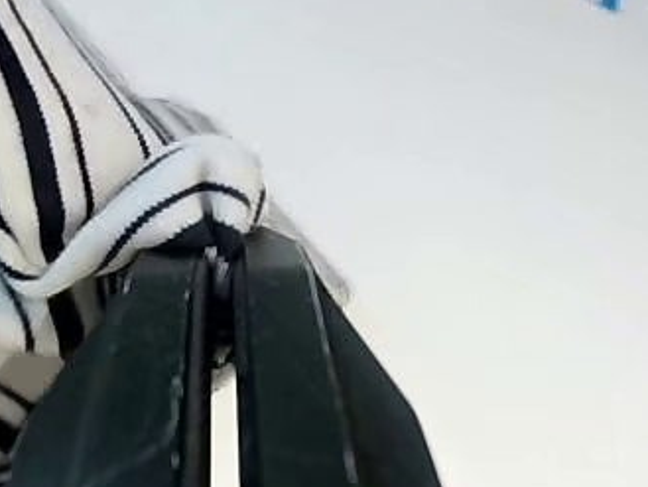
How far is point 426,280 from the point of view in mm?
238

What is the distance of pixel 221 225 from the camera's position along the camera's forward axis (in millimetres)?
85

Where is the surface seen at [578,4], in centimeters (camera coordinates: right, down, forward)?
(17.7, -16.9, 44.6)

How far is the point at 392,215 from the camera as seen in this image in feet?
0.81

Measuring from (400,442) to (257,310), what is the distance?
0.02m

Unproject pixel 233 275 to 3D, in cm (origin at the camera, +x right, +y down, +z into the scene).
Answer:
(-1.2, 0.4, 8.0)

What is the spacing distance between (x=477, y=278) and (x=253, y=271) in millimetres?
187

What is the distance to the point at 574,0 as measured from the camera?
44.7 cm

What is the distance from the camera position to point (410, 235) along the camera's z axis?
0.806 feet

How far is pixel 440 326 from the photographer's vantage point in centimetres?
22.9

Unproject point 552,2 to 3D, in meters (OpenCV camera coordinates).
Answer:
(0.155, -0.166, 0.430)

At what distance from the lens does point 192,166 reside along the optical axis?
88 millimetres

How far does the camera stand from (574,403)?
0.24 meters

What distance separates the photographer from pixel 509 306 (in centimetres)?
25.2
